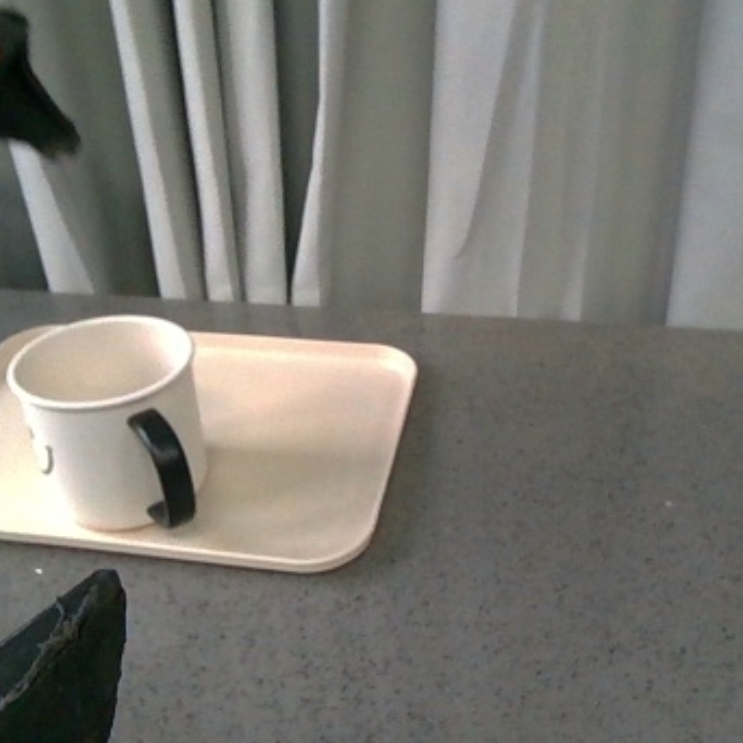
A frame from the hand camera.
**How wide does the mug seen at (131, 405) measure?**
About 8.4 cm.

